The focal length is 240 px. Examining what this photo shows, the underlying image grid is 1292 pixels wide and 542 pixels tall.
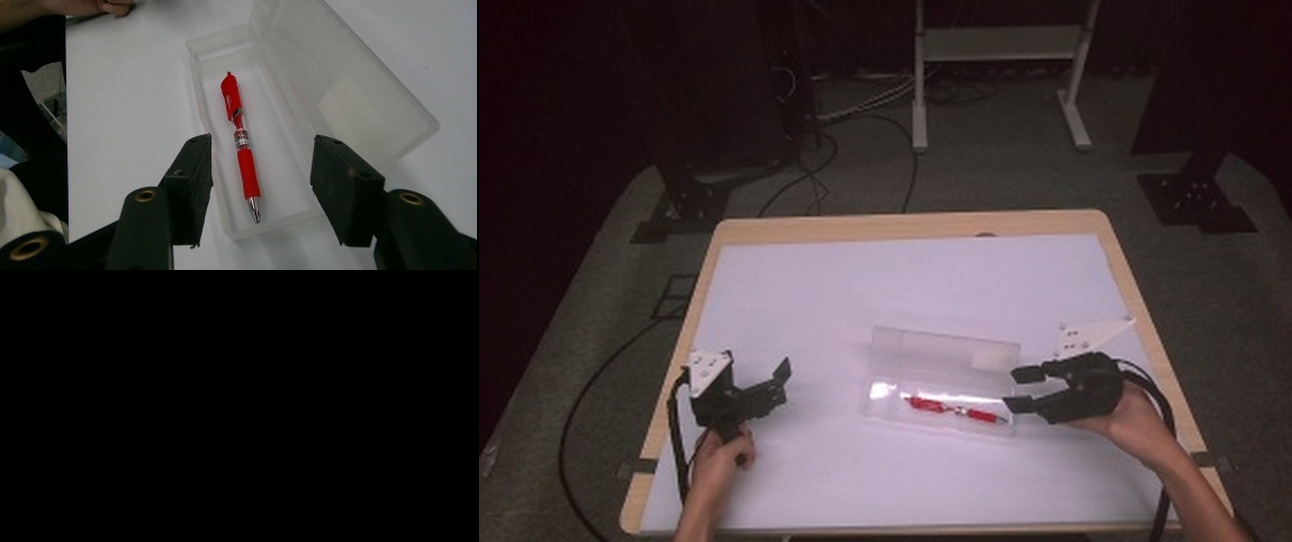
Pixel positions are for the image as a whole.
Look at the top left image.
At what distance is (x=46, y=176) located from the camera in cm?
32.4

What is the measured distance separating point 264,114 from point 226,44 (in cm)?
11.3

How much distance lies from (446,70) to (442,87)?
2.2cm

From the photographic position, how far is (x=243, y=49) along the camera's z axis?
10.40 inches

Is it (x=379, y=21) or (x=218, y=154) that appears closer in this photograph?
(x=218, y=154)

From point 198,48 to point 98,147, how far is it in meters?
0.149

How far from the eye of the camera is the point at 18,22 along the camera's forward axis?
343 mm

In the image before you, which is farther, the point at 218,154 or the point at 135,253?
the point at 218,154

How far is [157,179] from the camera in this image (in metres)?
0.199

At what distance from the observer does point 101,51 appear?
316 mm

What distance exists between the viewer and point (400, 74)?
0.722ft

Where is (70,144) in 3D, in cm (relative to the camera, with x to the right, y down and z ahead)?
(-16.2, 0.9, 23.4)

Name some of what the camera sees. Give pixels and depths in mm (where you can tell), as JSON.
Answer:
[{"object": "red pen", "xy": [242, 142], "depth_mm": 194}, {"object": "clear plastic pencil case", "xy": [338, 107]}]

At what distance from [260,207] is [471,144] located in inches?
6.30

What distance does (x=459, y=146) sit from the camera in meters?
0.177

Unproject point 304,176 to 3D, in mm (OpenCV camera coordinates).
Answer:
(50, 30, 182)

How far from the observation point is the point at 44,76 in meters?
1.569

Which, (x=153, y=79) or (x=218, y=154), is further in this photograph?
(x=153, y=79)
